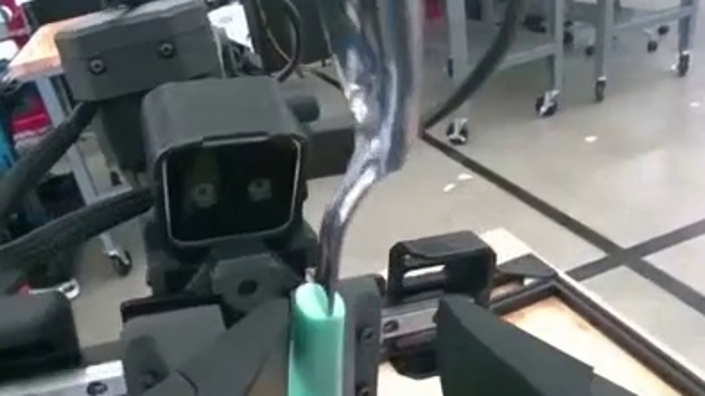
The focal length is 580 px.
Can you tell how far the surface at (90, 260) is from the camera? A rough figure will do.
2684 mm.
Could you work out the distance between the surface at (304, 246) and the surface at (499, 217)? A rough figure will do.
2409 mm.
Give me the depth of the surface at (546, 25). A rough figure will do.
3493 mm.
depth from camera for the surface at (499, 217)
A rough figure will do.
2531 mm.
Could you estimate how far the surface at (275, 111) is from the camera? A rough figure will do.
189 mm.
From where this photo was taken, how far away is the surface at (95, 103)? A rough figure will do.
225 mm.
